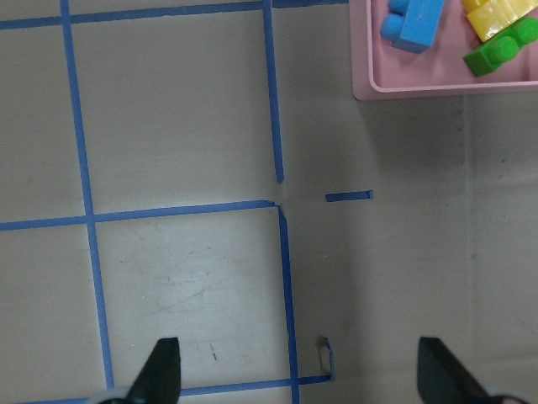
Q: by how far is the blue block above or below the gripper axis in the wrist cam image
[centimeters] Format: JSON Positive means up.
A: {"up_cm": 23.0}
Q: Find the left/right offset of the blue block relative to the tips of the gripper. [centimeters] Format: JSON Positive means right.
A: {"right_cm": 14.5}
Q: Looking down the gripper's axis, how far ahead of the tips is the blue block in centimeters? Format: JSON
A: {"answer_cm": 31.0}
